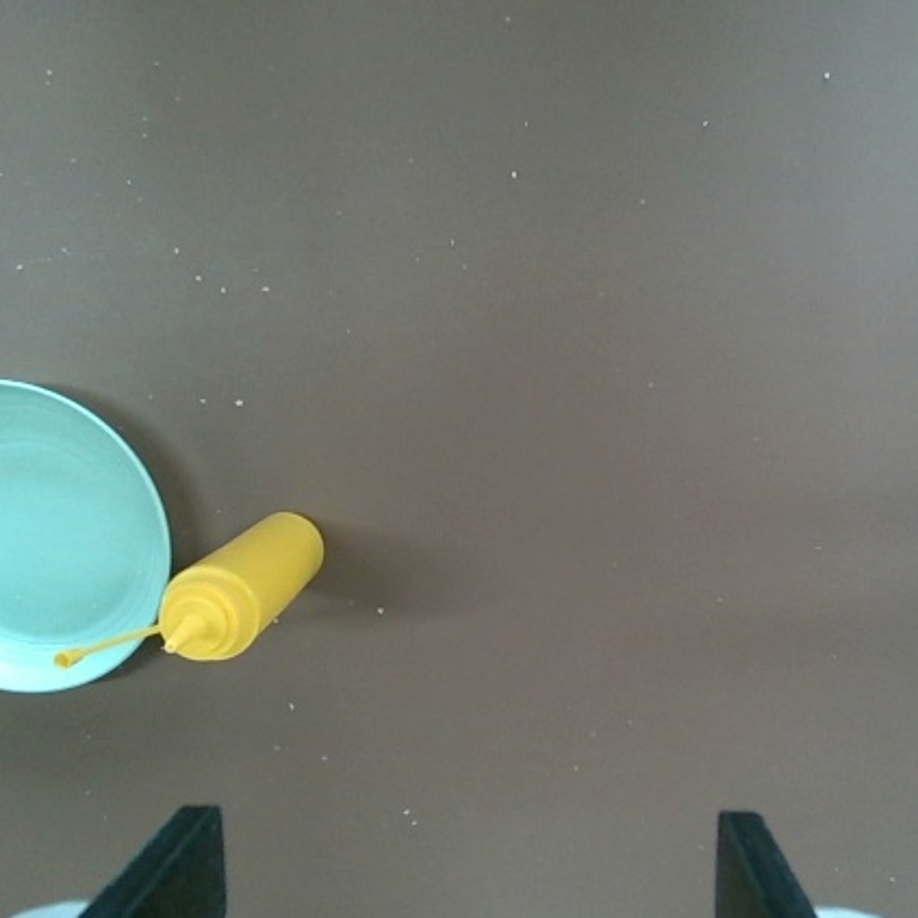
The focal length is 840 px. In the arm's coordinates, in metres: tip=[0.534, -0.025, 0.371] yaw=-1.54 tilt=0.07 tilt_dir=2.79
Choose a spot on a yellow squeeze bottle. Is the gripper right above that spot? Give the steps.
Yellow squeeze bottle: at (222, 602)
Going straight down, the gripper lands at: (528, 512)
Error right in the image ≈ -0.140 m
Error up in the image ≈ -0.017 m
Image right, in the arm's axes = (cos(yaw), sin(yaw)) = (cos(-1.54), sin(-1.54)) = (0.031, -1.000)
Image up, in the arm's axes = (-sin(yaw), cos(yaw)) = (1.000, 0.031)
Move = error right × image right + error up × image up = -0.140 × (0.031, -1.000) + (-0.017) × (1.000, 0.031) = (-0.021, 0.139) m
Goal = tip + move = (0.534, -0.025) + (-0.021, 0.139) = (0.513, 0.114) m
Length of the move = √((-0.021)² + 0.139²) = 0.141 m
Lined up (within 0.02 m)? 0.141 ≥ 0.02, so no
